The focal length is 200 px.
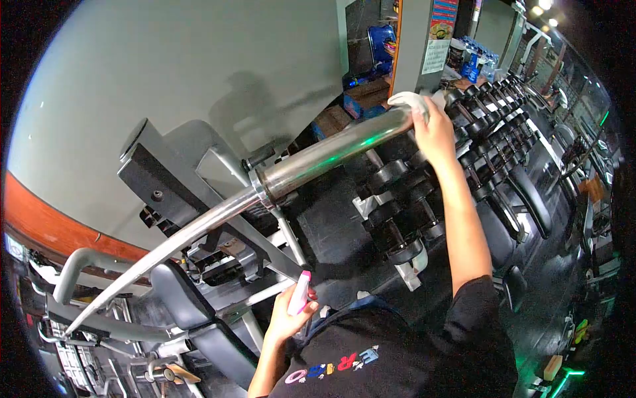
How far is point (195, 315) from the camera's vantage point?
29.12 inches

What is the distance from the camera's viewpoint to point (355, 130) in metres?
0.30

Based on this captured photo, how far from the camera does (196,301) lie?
74.1cm

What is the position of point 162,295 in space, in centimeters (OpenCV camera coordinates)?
(-74.5, 41.7, 71.1)

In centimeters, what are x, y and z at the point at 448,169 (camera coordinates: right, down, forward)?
(22.6, -6.7, 29.0)

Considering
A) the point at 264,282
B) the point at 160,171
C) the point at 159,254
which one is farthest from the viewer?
the point at 264,282

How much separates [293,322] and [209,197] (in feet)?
0.97

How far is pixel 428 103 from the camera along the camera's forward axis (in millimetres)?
271

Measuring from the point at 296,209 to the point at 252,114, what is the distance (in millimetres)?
932

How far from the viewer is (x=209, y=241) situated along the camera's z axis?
0.28 metres

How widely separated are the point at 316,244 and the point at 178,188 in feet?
4.22

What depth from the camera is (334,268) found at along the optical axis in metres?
1.42

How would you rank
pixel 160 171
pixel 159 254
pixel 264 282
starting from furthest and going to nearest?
pixel 264 282
pixel 159 254
pixel 160 171

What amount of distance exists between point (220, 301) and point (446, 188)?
1669 mm

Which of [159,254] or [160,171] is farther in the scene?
[159,254]

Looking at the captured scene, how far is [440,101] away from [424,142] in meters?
0.12

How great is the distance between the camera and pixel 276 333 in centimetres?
34.1

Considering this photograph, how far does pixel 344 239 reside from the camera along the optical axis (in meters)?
1.44

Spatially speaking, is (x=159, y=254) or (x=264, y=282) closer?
(x=159, y=254)

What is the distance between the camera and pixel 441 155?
290 millimetres

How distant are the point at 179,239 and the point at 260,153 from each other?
0.77 meters

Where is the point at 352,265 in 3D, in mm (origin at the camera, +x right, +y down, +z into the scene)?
(256, 392, 1371)
